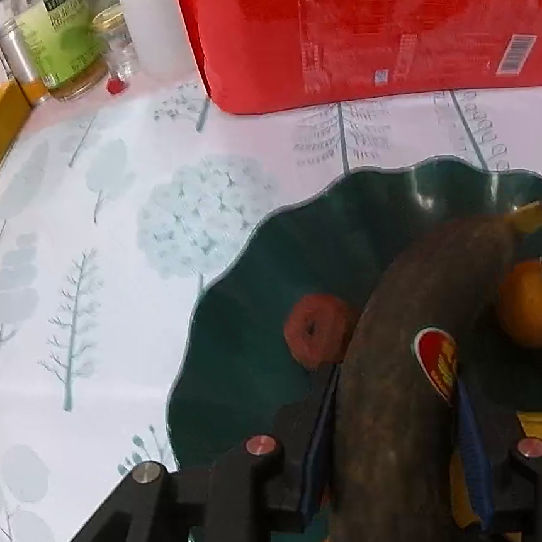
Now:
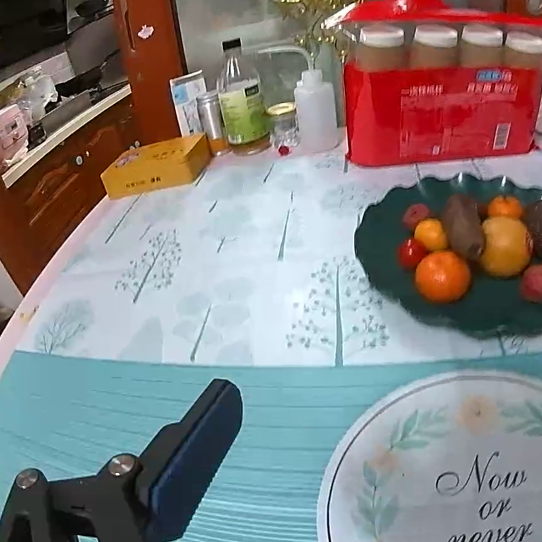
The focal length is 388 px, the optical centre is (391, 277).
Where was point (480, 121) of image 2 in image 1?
[481, 24]
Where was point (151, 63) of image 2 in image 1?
out of view
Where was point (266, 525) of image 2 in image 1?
out of view
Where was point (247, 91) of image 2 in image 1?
[49, 3]
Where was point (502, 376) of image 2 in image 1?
out of view
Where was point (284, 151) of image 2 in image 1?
[115, 88]
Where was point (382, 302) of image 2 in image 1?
out of view
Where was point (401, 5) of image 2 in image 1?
out of view
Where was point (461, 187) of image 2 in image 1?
[431, 194]
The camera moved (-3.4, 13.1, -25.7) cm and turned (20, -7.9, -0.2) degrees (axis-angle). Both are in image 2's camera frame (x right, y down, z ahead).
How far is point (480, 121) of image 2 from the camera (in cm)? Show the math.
Same point in image 1: (481, 24)
Lens distortion: too large to triangulate
Estimated depth ≈ 49.4 cm
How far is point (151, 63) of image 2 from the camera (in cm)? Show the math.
Same point in image 1: out of view, so can't triangulate
Estimated depth ≈ 54.2 cm
